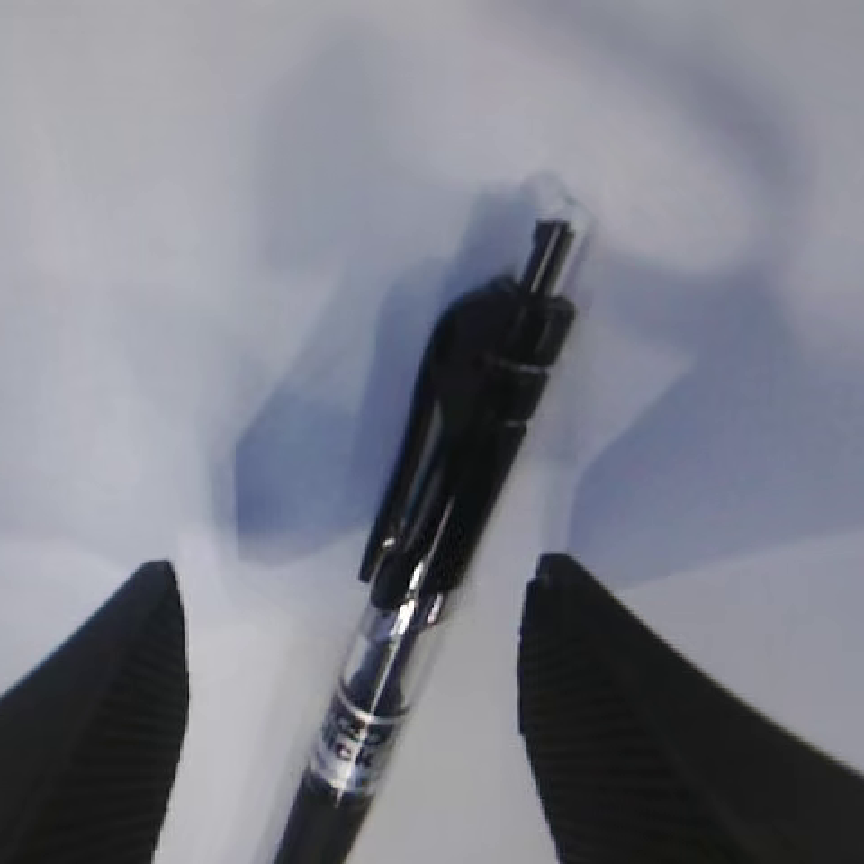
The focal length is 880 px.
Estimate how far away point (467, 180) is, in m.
0.110
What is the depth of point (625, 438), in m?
0.121
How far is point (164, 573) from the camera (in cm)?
11.1
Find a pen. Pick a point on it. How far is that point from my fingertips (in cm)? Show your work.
Where the fingertips would meet: pixel (345, 582), depth ≈ 12.1 cm
Pen: pixel (497, 341), depth ≈ 10.9 cm
Forward = object depth − fingertip depth = 10.9 − 12.1 = -1.2 cm
Right of the fingertips ≈ 1.9 cm
Down from the fingertips ≈ -3.2 cm
Straight-line distance = √(forward² + right² + down²) = √((-1.2)² + 1.9² + (-3.2)²) = 3.9 cm
